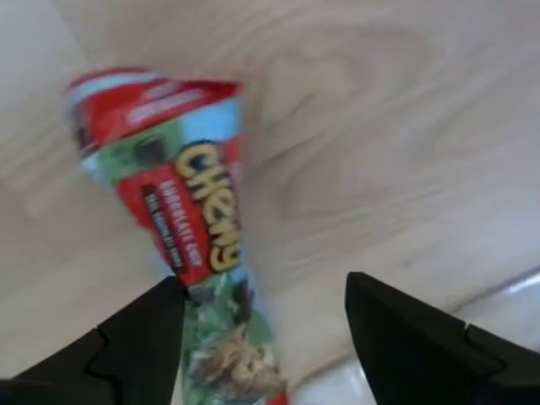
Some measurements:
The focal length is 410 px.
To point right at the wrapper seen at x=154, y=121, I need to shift 2.5 cm to the left and 4.4 cm up.
